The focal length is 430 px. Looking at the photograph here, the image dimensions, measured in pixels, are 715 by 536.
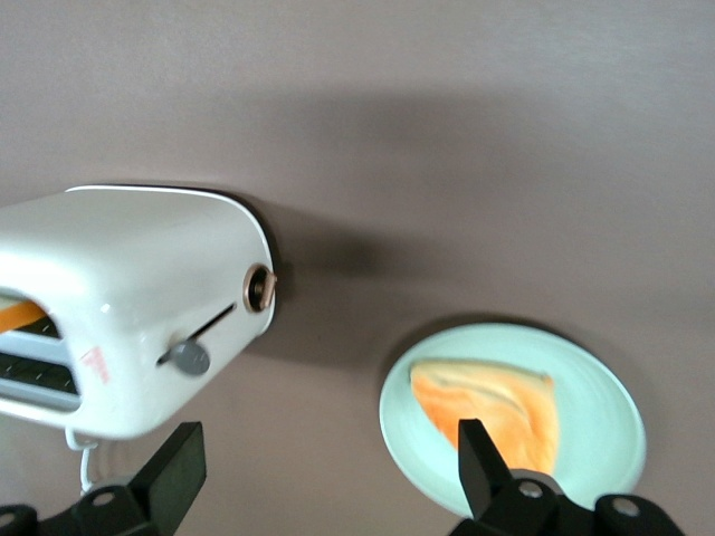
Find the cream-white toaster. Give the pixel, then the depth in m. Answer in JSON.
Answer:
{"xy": [124, 303], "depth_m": 0.231}

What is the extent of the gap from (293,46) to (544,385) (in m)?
0.31

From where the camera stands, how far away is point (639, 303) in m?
0.29

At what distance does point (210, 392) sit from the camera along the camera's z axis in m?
0.46

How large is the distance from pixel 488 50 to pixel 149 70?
262 mm

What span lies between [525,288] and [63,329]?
11.73 inches

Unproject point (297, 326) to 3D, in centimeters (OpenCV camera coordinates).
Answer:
(-5.9, 5.2, 39.1)

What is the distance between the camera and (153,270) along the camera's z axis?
0.25 metres

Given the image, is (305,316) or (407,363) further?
(305,316)

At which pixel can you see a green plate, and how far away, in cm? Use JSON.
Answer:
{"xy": [603, 448], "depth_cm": 33.3}

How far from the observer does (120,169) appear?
0.39 meters

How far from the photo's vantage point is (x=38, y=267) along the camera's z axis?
231 millimetres

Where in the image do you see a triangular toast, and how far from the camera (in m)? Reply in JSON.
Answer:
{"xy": [492, 408], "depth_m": 0.316}

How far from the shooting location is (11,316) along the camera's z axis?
0.798 feet

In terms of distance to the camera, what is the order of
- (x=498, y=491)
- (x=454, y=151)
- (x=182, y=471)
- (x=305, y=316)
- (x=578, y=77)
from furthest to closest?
(x=305, y=316) → (x=454, y=151) → (x=578, y=77) → (x=182, y=471) → (x=498, y=491)

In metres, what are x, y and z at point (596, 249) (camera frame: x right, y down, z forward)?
(0.159, -0.013, 0.291)

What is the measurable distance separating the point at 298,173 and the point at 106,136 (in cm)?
18.7

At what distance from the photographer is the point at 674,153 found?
259 mm

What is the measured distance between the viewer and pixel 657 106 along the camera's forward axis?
25.3cm

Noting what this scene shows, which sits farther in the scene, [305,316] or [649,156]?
[305,316]
